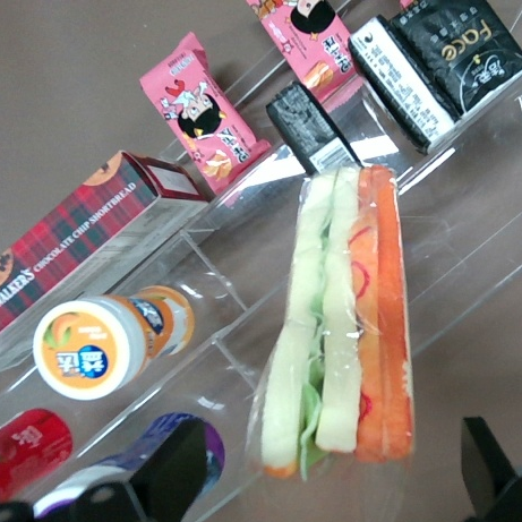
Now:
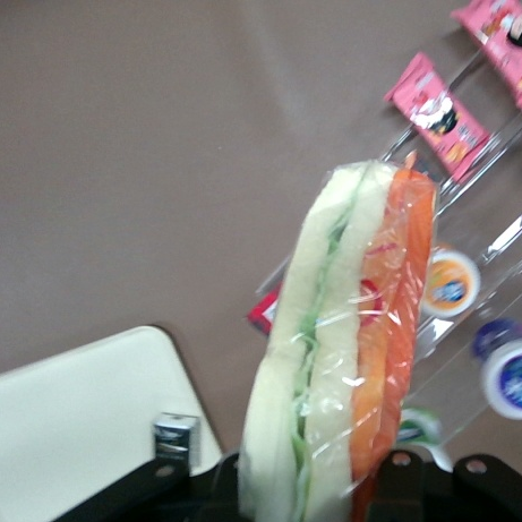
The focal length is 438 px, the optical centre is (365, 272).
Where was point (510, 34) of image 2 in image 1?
[295, 14]
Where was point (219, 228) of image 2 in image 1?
out of view
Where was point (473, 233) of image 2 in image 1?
[272, 280]
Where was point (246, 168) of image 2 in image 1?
[1, 163]
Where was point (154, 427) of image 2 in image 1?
out of view
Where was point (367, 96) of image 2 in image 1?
hidden
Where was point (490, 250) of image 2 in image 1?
hidden
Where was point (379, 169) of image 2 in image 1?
moved
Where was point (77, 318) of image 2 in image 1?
out of view
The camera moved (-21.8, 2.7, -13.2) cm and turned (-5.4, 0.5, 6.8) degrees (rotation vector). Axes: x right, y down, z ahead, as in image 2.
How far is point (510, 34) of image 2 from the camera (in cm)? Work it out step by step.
Match in image 1: (295, 14)
Lens distortion: small
Without the rotation = (295, 14) rotated by (5.4, -0.5, -6.8) degrees = (252, -34)
Disparity in x = 252 - 510 = -258 px
Pixels from centre = 252 - 365 = -113 px
Depth = (focal length * move right - pixels from centre * move ahead) / disparity = (438 * (-21.8) - (-113) * (-13.2)) / (-258) = (-9548.4 - 1491.6) / (-258) = -11040 / (-258) = 42.8 cm
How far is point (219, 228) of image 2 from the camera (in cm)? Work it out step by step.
Match in image 1: out of view, so can't triangulate
Depth by eye ~ 54.8 cm
